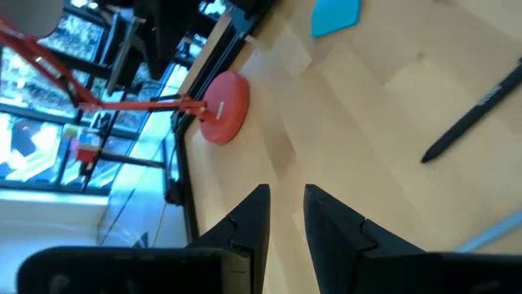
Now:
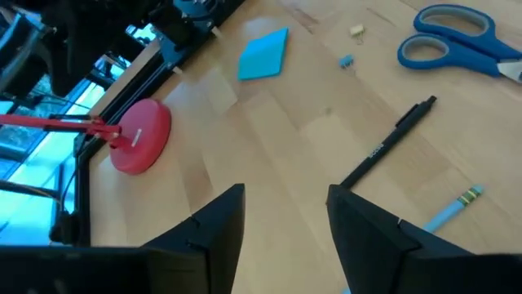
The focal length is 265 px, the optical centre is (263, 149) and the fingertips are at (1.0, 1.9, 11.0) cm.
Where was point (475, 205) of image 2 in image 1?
out of view
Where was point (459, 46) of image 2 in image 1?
out of view
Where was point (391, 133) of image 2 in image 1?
[512, 71]
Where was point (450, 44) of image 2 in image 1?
out of view
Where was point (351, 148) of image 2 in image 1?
[452, 96]
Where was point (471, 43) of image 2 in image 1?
out of view
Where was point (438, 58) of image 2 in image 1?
out of view
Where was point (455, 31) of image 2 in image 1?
out of view
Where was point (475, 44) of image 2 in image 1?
out of view
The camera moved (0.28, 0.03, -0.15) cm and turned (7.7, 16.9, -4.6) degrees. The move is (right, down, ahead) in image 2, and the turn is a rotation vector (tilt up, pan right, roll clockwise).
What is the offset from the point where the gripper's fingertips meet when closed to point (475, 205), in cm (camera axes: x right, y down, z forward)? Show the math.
Same point in image 1: out of view, so can't triangulate
Estimated depth ≈ 21.2 cm
Right of the camera ≈ 17.3 cm
Down from the camera ≈ 4.5 cm
Offset = (right, down, depth) − fingertips = (17.3, 4.5, 21.2) − (1.0, 1.9, 11.0) = (16.3, 2.6, 10.2) cm
Is that point where the fingertips would close? no
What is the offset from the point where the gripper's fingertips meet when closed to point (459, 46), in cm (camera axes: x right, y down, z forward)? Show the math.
Same point in image 1: out of view, so can't triangulate
Estimated depth ≈ 25.1 cm
Right of the camera ≈ 18.9 cm
Down from the camera ≈ -9.9 cm
Offset = (right, down, depth) − fingertips = (18.9, -9.9, 25.1) − (1.0, 1.9, 11.0) = (17.9, -11.8, 14.1) cm
Is that point where the fingertips would close? no
